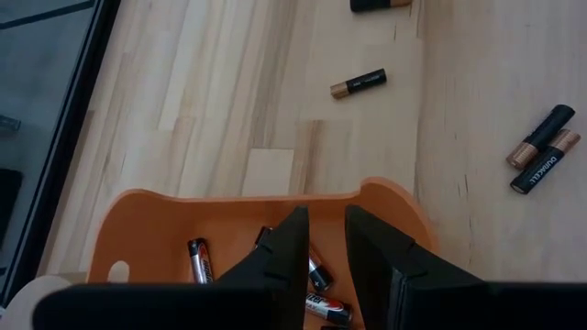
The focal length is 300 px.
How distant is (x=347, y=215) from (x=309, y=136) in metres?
0.149

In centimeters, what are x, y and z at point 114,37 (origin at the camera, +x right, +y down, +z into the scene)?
(-23.9, -17.2, 38.8)

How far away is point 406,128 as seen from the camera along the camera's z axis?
0.212 m

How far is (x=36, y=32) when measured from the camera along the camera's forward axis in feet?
7.699

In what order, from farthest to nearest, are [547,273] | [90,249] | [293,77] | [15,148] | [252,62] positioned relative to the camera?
[15,148] > [90,249] > [252,62] > [293,77] > [547,273]

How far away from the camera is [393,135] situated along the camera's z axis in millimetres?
214

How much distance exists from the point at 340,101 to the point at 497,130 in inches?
4.31

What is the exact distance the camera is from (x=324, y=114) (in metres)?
0.240

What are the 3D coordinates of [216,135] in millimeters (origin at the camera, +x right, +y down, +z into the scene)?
(-74, -30, 278)

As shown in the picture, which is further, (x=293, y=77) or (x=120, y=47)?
(x=120, y=47)

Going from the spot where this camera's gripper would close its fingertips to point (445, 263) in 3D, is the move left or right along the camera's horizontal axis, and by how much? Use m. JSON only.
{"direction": "right", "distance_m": 0.022}

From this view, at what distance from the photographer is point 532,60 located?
0.628ft

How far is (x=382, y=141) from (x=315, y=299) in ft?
0.390

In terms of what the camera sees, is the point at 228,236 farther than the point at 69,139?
No

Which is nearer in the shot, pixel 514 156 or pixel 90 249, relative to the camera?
pixel 514 156

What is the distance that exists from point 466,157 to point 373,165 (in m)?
0.059

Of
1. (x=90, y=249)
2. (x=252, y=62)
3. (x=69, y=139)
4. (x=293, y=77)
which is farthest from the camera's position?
(x=69, y=139)

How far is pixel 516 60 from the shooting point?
0.195 m

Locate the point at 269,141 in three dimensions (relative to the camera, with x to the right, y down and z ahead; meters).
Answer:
(-0.023, -0.022, 0.254)

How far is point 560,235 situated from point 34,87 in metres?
2.910

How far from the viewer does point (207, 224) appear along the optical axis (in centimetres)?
24.7

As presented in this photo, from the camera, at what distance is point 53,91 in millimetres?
2022

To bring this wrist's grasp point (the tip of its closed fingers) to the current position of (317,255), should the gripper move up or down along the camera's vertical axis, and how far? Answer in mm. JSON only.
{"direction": "down", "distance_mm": 43}

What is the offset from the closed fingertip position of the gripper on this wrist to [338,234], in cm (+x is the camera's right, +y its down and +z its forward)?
(2.0, 2.8, 9.9)

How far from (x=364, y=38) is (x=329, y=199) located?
0.492 feet

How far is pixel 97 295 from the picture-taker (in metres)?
0.035

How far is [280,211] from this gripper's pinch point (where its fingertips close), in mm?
94
